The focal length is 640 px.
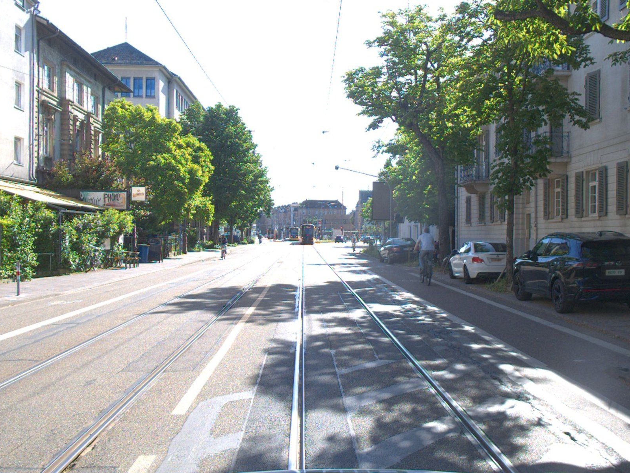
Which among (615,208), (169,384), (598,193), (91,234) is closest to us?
(169,384)

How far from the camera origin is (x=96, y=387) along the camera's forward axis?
6397 mm

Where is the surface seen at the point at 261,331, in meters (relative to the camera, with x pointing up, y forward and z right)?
(-1.44, 10.15, -0.85)

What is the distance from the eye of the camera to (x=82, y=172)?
119 ft

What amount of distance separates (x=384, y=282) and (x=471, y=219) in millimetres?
19874

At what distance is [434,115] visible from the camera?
87.2ft

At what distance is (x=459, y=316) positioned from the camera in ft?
40.8

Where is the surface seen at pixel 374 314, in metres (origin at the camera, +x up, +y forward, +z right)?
(-1.49, 12.74, 1.19)

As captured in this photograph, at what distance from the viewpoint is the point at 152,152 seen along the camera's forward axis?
42555 millimetres

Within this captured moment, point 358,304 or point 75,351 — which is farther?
point 358,304

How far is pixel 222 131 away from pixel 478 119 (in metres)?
51.9

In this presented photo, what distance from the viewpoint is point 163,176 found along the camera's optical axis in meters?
40.9

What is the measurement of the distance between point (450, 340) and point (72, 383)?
17.3ft

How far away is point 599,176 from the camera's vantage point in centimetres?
2304

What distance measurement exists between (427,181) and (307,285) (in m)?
15.7

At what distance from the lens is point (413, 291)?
17.9 m

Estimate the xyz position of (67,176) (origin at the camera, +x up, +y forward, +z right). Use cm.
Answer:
(331, 3677, -1427)

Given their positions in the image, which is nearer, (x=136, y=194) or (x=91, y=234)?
(x=91, y=234)

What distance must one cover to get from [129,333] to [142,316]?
2.20m

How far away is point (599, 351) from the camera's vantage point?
8905 mm

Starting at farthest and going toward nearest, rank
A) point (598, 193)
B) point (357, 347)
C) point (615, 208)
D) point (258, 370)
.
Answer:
1. point (598, 193)
2. point (615, 208)
3. point (357, 347)
4. point (258, 370)

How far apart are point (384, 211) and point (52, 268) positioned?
106ft
